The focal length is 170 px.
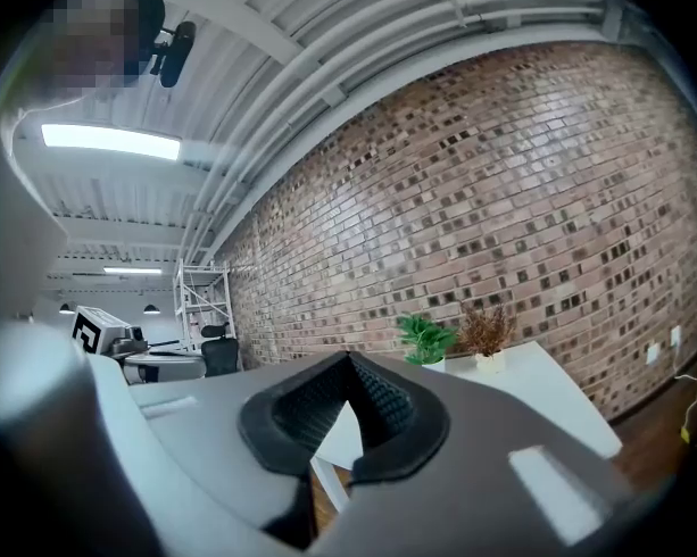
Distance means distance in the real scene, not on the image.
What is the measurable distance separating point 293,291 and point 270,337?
23.50 inches

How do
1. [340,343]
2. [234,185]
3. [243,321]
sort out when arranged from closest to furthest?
[340,343]
[234,185]
[243,321]

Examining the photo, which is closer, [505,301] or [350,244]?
[505,301]

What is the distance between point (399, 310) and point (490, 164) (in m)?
0.834

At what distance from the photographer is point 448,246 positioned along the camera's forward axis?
2.300ft

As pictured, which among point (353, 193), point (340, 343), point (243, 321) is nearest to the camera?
point (353, 193)

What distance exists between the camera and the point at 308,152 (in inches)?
47.14

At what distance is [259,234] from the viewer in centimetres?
158.3

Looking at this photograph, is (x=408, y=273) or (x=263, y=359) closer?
(x=408, y=273)

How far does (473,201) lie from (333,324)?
101.1 cm

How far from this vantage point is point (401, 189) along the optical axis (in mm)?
806

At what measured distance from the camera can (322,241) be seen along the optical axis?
1.113 meters

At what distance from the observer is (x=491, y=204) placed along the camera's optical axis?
22.79 inches

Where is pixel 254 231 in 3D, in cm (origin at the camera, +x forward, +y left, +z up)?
(165.8, 100.6, 49.4)

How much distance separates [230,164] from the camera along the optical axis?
1.522m

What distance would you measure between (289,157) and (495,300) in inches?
72.06

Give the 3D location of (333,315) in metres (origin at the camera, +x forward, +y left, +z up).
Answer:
(1.072, 0.093, -0.233)

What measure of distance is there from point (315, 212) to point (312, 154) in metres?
0.534

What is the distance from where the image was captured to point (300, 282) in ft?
4.054

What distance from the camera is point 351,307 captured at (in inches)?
39.25

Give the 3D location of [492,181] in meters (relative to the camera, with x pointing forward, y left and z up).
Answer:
(0.562, -0.644, 0.424)

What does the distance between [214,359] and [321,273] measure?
1481mm

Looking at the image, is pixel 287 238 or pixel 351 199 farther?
pixel 287 238
